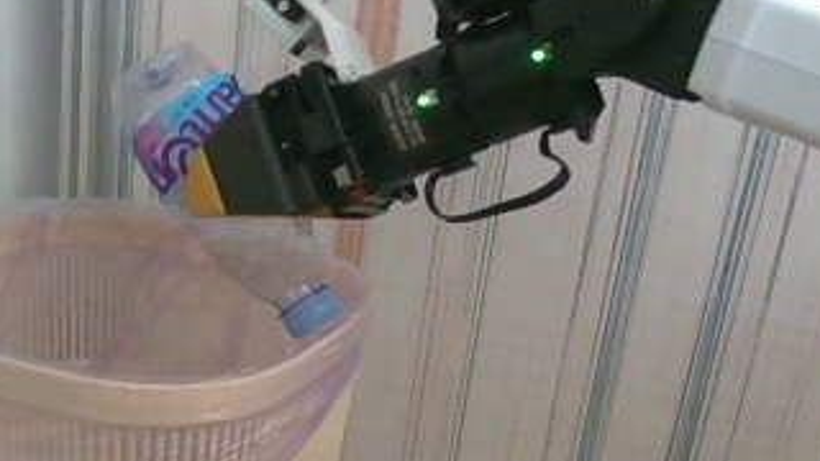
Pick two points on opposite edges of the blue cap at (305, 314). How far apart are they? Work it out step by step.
Real size ≈ 3.4 cm
Opposite edges: (285, 327), (337, 295)
Size in the image = √((337 - 285)² + (327 - 295)²) = 61 px
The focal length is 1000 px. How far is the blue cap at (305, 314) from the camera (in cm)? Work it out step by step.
Distance = focal length × real size / size in the image = 1000 × 3.4 / 61 = 55.7 cm
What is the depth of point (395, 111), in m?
0.48
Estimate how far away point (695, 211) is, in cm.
72.7
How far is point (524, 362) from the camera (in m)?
0.80
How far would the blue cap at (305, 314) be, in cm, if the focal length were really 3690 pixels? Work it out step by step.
Distance = focal length × real size / size in the image = 3690 × 3.4 / 61 = 205.7 cm
